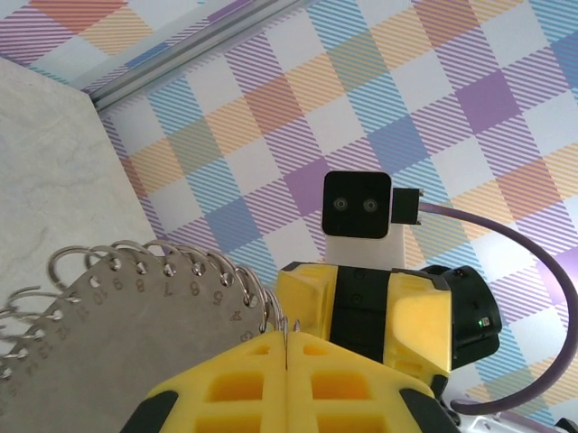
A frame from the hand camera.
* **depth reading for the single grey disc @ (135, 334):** 4.9 inches.
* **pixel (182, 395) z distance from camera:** 2.5 inches.
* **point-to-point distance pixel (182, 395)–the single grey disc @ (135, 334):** 2.8 inches.
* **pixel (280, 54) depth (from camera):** 26.6 inches.
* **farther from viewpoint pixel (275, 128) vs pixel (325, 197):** Pixel (275, 128).
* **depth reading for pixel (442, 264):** 26.3 inches.
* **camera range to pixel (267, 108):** 26.9 inches.
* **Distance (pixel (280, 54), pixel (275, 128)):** 5.5 inches.
